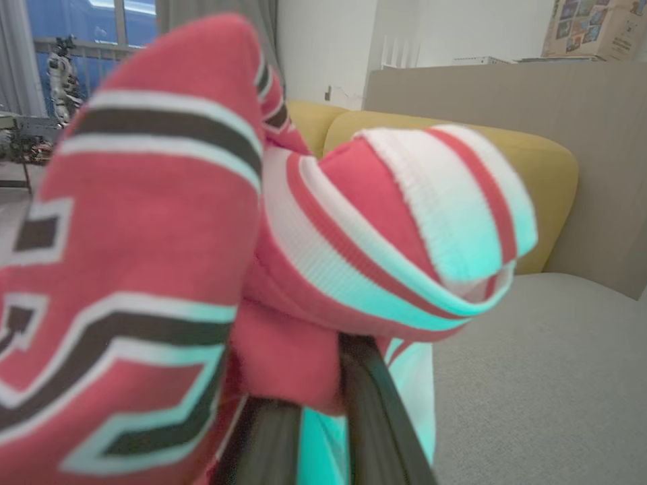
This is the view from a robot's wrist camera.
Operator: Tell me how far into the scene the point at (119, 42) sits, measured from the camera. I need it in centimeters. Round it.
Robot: That's 304 centimeters.
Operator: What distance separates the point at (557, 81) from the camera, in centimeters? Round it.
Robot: Roughly 92 centimeters.
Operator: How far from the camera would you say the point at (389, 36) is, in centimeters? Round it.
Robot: I'd estimate 185 centimeters.
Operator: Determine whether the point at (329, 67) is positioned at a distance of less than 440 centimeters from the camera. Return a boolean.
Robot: True
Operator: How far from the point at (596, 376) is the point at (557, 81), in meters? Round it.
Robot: 0.82 meters or so.
